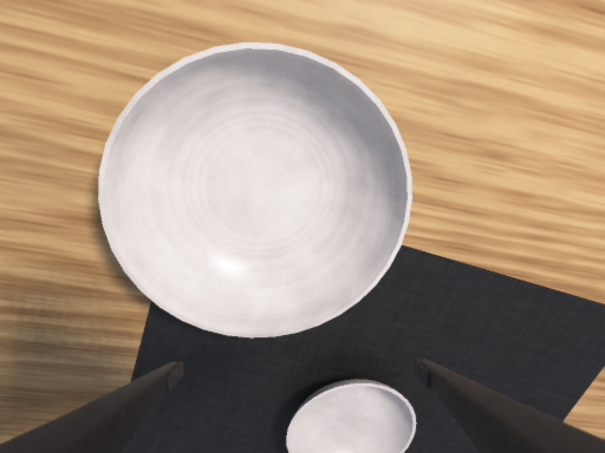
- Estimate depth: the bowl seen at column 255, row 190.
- About 0.290 m
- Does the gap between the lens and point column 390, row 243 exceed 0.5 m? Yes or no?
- No
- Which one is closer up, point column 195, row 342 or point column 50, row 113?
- Point column 50, row 113
